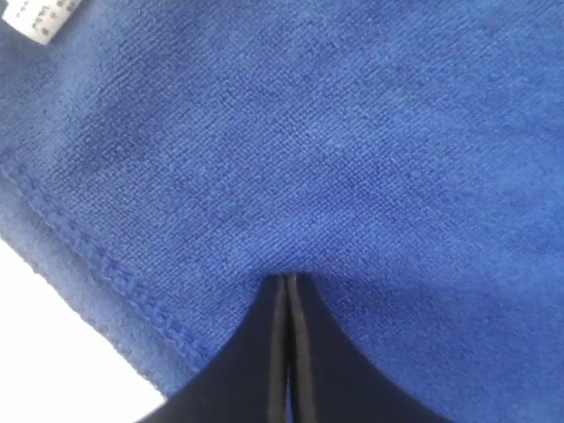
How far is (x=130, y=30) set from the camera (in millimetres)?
103

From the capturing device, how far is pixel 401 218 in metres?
0.12

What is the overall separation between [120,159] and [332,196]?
0.182 ft

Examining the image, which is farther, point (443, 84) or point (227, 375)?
point (443, 84)

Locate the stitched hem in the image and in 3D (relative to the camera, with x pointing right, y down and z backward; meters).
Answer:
[98, 256], at (-0.048, 0.017, -0.116)

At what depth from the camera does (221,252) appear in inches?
4.53

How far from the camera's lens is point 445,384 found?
0.394ft

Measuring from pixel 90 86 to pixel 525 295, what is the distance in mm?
124

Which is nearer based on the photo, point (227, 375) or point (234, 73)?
point (227, 375)

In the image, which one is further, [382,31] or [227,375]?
[382,31]

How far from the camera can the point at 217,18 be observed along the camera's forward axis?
106mm

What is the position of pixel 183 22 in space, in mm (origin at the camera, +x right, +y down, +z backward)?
(-23, -41, -105)

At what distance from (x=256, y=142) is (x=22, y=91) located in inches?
2.38

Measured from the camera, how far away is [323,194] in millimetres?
113

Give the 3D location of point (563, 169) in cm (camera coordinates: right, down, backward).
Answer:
(7.4, -0.6, -11.4)

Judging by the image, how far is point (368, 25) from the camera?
10.7cm

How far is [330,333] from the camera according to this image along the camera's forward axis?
85 mm
